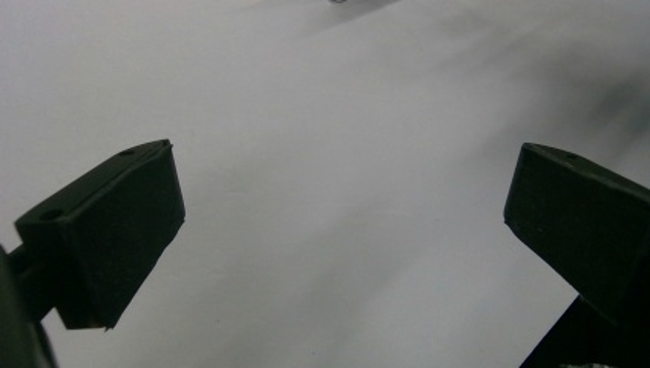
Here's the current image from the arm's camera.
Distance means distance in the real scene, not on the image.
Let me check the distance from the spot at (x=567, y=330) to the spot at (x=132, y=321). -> Approx. 21.3 cm.
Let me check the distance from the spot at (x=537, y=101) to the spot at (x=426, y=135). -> Approx. 11.0 cm.
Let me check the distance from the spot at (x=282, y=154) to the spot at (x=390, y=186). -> Approx. 7.1 cm.
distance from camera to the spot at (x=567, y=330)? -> Approx. 16.8 cm.
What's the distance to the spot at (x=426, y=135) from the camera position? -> Approx. 23.4 cm.
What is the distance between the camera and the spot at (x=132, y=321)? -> Approx. 15.1 cm.
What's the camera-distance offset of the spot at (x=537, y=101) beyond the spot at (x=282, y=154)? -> Approx. 5.4 cm.
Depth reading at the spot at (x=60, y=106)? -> Approx. 21.7 cm.
